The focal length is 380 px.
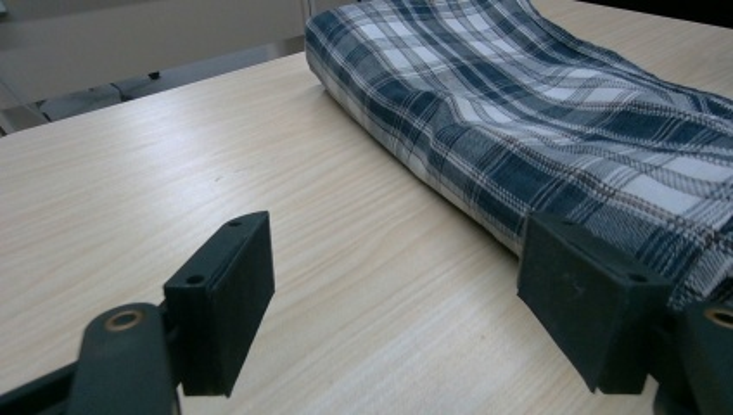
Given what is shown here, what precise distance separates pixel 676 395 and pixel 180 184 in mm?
298

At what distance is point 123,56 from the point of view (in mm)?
1333

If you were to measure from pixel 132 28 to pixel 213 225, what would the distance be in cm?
142.9

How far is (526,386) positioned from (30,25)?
63.48 inches

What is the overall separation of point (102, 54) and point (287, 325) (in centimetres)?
152.9

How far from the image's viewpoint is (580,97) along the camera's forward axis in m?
0.273

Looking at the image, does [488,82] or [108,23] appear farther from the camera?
[108,23]

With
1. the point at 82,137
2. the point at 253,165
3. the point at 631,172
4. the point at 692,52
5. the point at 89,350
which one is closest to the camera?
the point at 89,350

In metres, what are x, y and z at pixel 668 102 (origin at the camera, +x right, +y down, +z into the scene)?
(0.181, -0.063, 0.223)

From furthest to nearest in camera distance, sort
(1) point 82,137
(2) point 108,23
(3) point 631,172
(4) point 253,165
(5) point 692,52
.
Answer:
(2) point 108,23 > (5) point 692,52 > (1) point 82,137 > (4) point 253,165 > (3) point 631,172

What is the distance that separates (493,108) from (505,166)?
94 millimetres

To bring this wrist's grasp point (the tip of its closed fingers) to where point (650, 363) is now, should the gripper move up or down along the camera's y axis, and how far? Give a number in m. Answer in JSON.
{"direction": "down", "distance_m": 0.021}

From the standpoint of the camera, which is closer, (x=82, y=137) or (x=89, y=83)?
(x=82, y=137)

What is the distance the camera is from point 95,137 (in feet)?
1.143

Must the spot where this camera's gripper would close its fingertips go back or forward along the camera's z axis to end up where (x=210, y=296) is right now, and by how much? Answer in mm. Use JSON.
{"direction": "back", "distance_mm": 47}

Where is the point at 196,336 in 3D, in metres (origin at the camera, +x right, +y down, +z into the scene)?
(-0.031, 0.024, 0.069)

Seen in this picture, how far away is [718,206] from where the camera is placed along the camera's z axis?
0.473 ft

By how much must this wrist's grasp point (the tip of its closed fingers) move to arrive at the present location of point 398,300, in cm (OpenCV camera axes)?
(0.8, 4.1, 8.5)

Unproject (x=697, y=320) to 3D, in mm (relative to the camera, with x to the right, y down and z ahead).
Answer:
(54, 18, 60)

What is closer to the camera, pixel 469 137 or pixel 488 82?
pixel 469 137

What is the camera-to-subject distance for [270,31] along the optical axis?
1594mm

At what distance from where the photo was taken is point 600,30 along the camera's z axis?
0.503m

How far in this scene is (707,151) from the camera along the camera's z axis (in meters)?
0.180

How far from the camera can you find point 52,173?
305 millimetres

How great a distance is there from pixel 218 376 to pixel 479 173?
0.173 metres

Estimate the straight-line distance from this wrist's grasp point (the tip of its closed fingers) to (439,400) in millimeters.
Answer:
91

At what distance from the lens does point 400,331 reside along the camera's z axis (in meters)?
0.185
